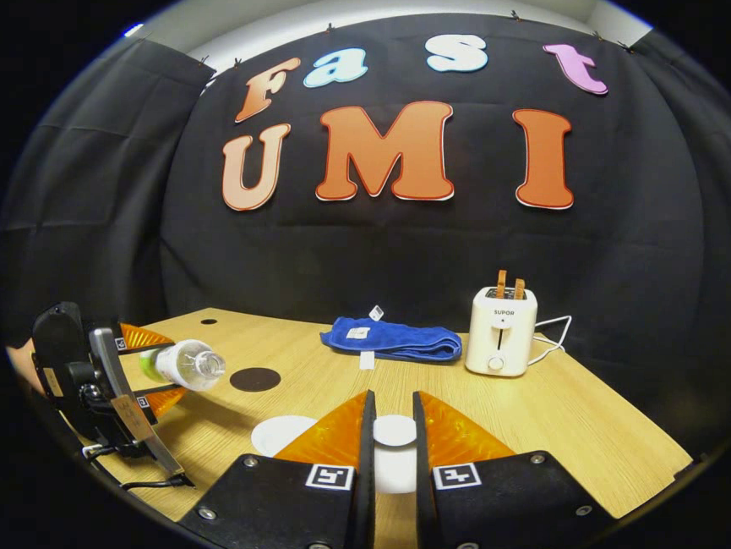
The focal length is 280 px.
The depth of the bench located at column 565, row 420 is 24.5 centimeters.
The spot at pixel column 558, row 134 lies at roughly 45.0 centimeters from the camera.
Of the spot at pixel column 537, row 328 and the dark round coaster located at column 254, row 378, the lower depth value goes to the dark round coaster located at column 254, row 378.
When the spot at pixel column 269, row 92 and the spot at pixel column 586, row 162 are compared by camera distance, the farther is the spot at pixel column 269, row 92.
